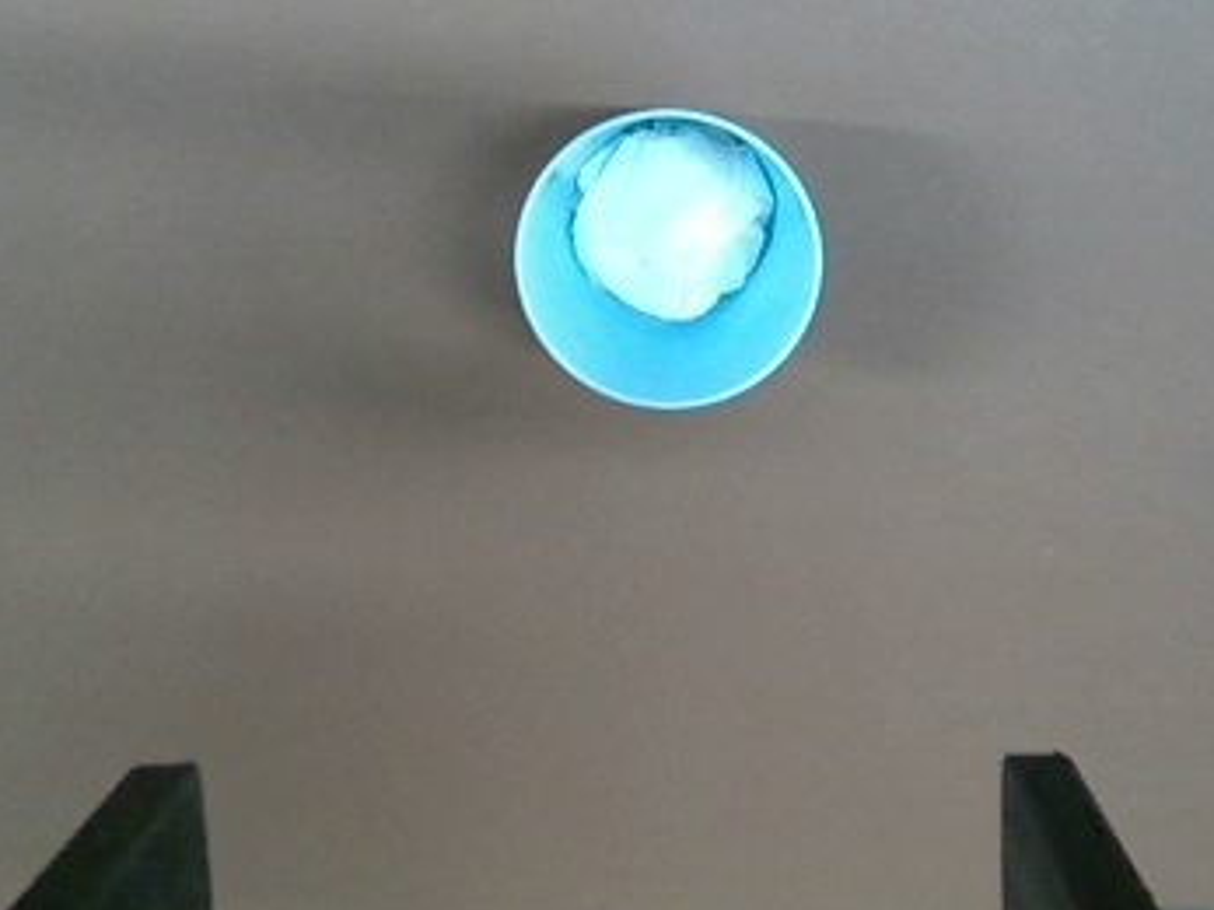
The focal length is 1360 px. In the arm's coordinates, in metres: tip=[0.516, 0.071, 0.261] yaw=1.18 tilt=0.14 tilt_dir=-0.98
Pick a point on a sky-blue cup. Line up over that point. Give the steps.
Sky-blue cup: at (638, 362)
Spot straight below the gripper: (716, 299)
Error right in the picture ≈ -0.021 m
Error up in the picture ≈ -0.013 m
Picture right, in the arm's axes = (cos(yaw), sin(yaw)) = (cos(1.18), sin(1.18)) = (0.381, 0.925)
Picture up, in the arm's axes = (-sin(yaw), cos(yaw)) = (-0.925, 0.381)
Move = error right × picture right + error up × picture up = -0.021 × (0.381, 0.925) + (-0.013) × (-0.925, 0.381) = (0.004, -0.024) m
New position = tip + move = (0.516, 0.071) + (0.004, -0.024) = (0.520, 0.047) m
Distance to move = √(0.004² + (-0.024)²) = 0.024 m
Lined up already (within 0.02 m)? 0.024 ≥ 0.02, so no
